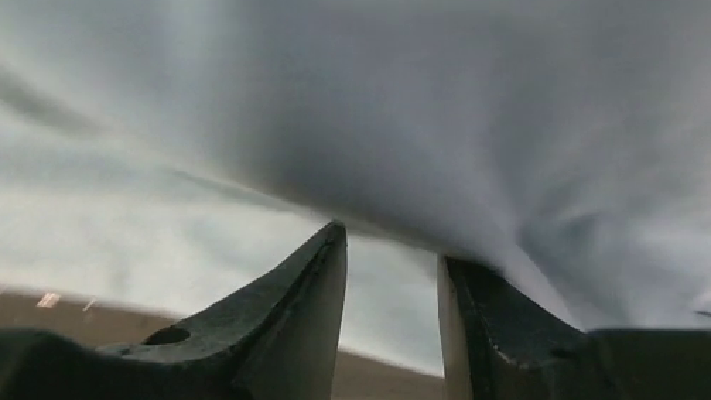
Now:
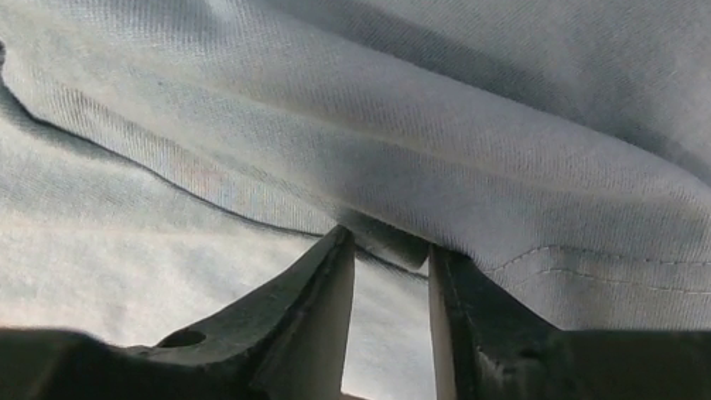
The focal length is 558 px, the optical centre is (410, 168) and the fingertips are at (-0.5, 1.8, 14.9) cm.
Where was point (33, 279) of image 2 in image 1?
[38, 246]
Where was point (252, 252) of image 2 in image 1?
[252, 224]
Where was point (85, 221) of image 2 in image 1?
[87, 195]
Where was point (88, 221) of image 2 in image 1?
[90, 195]
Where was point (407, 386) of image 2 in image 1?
[410, 343]
